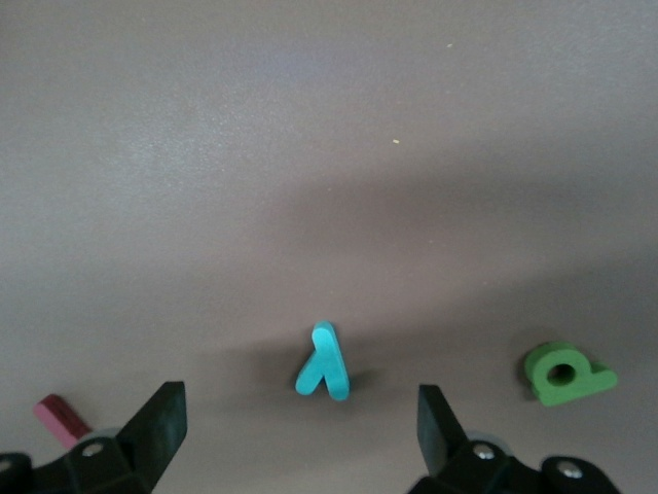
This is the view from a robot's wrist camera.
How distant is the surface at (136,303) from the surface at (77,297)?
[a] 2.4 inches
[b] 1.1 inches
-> b
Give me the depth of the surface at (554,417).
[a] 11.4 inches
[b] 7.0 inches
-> b
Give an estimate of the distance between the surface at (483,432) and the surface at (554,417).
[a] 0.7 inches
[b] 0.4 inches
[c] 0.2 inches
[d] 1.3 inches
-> d
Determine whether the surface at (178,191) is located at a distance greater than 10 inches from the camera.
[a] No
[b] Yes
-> a
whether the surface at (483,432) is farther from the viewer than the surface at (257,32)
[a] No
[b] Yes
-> b
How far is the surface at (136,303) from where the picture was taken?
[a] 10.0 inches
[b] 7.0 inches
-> b
